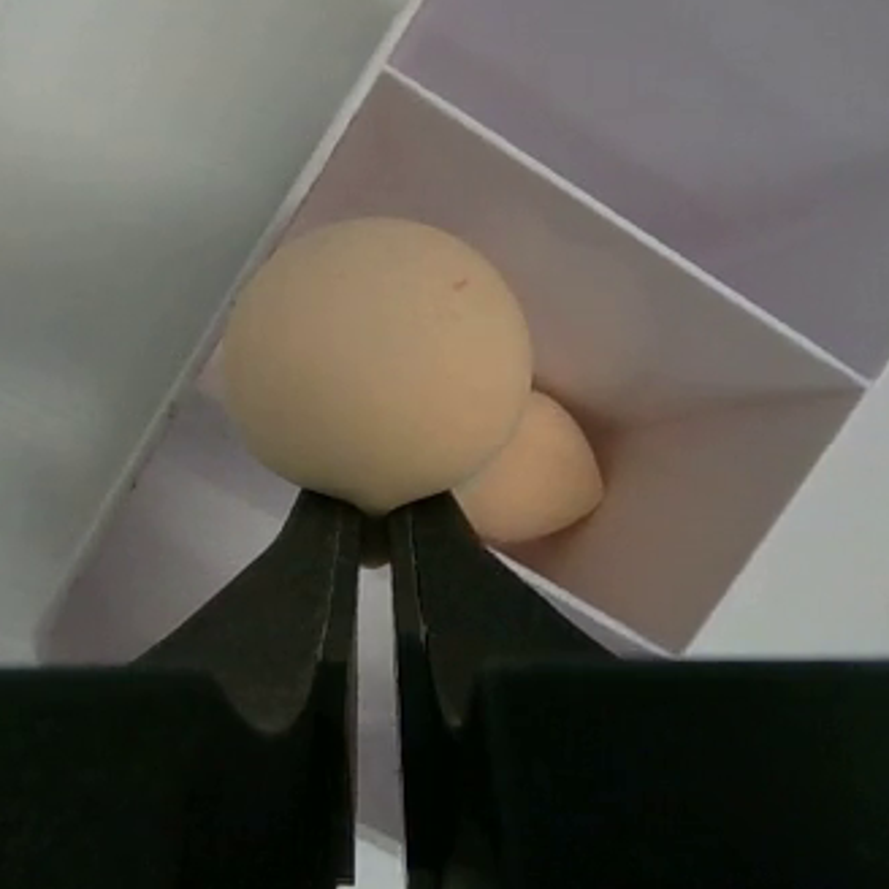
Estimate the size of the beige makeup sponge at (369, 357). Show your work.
Actual size ≈ 3.6 cm
Edge pixels: (237, 306), (517, 414)
Size in the image = sqrt((517 - 237)^2 + (414 - 306)^2) = 300 px
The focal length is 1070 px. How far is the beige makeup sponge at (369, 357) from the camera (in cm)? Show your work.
Depth = focal length * actual size / size in the image = 1070 * 3.6 / 300 = 12.8 cm
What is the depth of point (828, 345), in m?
0.191
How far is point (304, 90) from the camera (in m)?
0.267
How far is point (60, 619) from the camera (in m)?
0.244
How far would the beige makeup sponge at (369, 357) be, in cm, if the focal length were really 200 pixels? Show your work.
Depth = focal length * actual size / size in the image = 200 * 3.6 / 300 = 2.4 cm
